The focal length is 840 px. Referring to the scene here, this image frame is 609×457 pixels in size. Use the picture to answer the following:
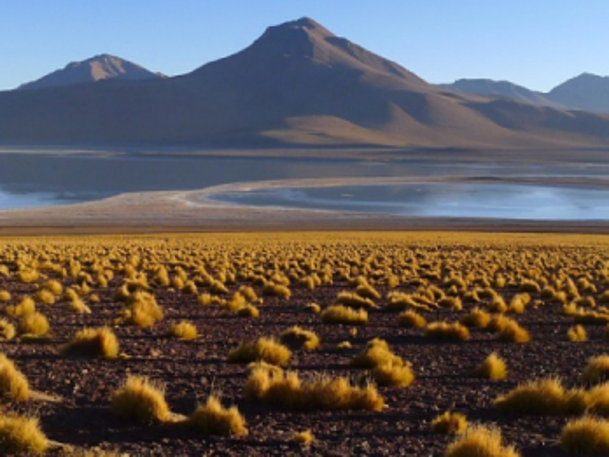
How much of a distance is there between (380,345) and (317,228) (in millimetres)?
35350

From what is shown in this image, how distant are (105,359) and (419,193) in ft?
224

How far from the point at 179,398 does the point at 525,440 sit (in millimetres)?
3303

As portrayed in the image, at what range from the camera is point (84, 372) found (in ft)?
30.6

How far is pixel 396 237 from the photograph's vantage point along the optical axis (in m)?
38.6

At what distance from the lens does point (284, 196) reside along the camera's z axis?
71.5 metres

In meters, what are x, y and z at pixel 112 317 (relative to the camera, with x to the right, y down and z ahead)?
(-3.06, 1.42, 13.89)

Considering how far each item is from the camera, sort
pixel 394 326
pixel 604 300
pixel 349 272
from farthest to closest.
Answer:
pixel 349 272, pixel 604 300, pixel 394 326

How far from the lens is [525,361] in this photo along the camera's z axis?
11.0 meters

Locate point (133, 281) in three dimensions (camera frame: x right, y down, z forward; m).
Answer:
(-3.64, 1.11, 18.47)

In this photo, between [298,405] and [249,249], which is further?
[249,249]

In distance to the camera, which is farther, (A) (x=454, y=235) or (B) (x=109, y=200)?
(B) (x=109, y=200)

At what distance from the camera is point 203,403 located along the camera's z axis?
801 cm

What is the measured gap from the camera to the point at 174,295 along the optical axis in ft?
57.6

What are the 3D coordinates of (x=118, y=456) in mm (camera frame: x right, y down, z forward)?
(-1281, 1567, 6050)

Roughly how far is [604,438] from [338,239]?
30273 mm

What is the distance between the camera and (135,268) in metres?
21.7

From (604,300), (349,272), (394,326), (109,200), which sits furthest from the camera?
(109,200)

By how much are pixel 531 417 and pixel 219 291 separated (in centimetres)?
1045

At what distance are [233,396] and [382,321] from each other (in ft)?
21.1

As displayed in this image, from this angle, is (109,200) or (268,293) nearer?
(268,293)

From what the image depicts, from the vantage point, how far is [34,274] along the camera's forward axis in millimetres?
19423

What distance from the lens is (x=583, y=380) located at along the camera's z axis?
31.1 ft
